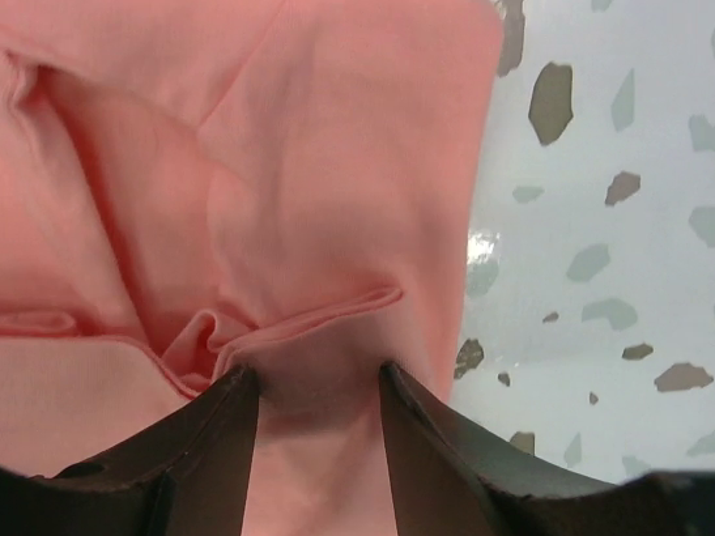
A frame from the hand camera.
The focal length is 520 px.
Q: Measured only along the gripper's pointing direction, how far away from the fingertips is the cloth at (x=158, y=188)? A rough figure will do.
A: ~3 cm
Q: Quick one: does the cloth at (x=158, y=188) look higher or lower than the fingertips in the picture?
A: higher
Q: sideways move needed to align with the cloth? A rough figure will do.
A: left by 4 cm
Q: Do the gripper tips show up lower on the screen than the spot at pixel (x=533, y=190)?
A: yes
